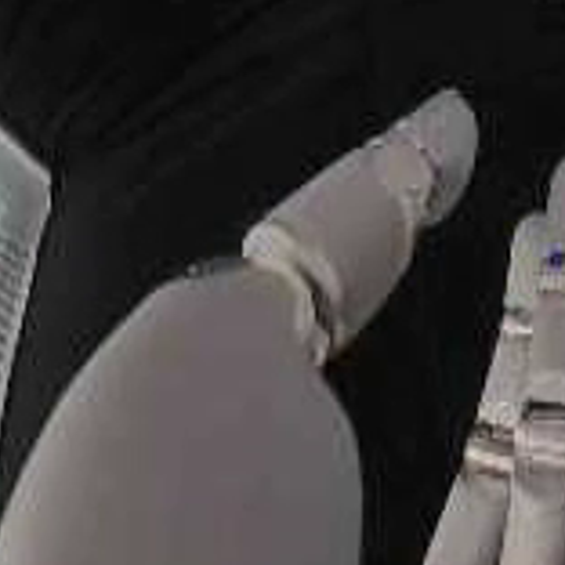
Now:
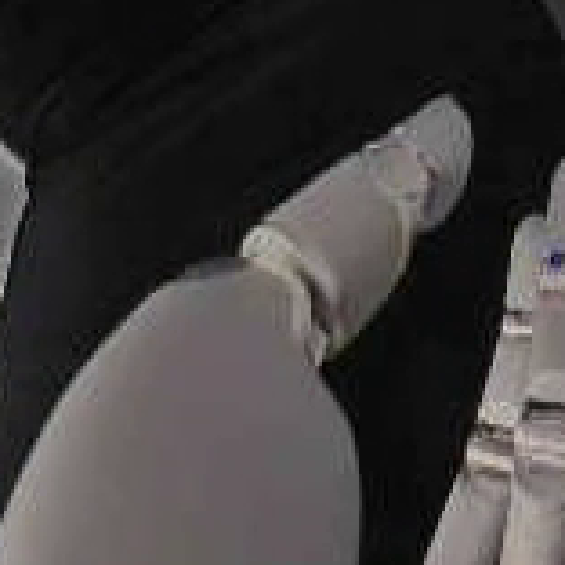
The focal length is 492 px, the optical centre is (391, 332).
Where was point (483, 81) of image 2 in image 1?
[510, 91]
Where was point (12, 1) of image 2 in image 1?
[35, 11]
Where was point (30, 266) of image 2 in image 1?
[53, 275]
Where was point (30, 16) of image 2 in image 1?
[53, 26]
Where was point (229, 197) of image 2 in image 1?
[255, 208]
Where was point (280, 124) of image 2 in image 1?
[305, 135]
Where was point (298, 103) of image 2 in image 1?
[323, 113]
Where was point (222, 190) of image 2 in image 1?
[247, 201]
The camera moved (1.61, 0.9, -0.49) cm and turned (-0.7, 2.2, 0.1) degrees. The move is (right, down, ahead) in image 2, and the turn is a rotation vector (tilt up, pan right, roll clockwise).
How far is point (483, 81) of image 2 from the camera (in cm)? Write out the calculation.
Same point in image 1: (510, 91)
Lens distortion: too large to triangulate
Depth ≈ 97.9 cm
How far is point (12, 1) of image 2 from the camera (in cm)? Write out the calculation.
Same point in image 1: (35, 11)
Lens distortion: too large to triangulate
Depth ≈ 114.7 cm
